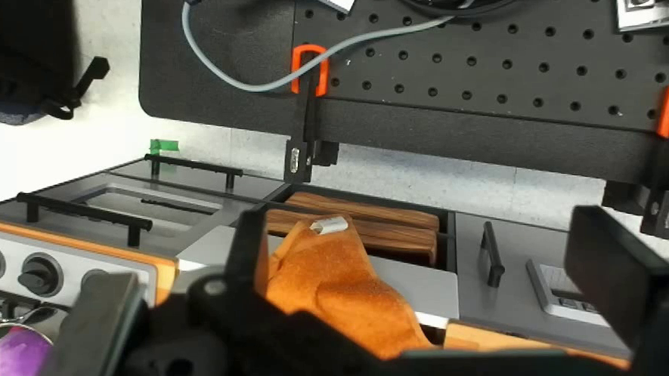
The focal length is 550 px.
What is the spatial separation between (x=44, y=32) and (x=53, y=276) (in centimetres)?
80.4

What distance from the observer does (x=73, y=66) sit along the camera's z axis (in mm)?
1390

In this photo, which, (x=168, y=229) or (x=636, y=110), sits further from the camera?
(x=168, y=229)

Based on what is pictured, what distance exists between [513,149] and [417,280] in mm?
354

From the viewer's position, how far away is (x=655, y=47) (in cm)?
39.8

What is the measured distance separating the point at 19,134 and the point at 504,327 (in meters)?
1.38

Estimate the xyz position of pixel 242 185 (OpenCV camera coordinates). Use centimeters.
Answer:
(-20.2, -0.6, 121.4)

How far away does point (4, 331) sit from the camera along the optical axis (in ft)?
2.09

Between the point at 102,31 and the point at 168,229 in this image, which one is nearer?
the point at 168,229

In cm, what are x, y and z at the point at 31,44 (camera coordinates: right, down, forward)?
(-69.5, -32.9, 126.3)

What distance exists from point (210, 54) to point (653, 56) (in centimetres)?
35.8

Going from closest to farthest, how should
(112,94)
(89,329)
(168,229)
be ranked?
(89,329) → (168,229) → (112,94)

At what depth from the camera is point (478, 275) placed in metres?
0.83

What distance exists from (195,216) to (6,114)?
75.4 cm

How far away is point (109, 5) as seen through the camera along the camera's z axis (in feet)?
4.41

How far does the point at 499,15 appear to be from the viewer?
41.9cm

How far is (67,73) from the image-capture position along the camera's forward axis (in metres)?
1.34

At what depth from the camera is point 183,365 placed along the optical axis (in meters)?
0.12

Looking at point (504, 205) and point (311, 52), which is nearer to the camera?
point (311, 52)

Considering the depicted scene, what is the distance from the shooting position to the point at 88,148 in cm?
145.2

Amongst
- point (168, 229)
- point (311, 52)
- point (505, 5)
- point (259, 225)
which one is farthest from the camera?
point (168, 229)

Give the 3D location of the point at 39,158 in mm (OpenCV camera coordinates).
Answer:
(-797, -79, 1497)

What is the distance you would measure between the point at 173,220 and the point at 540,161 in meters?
0.65
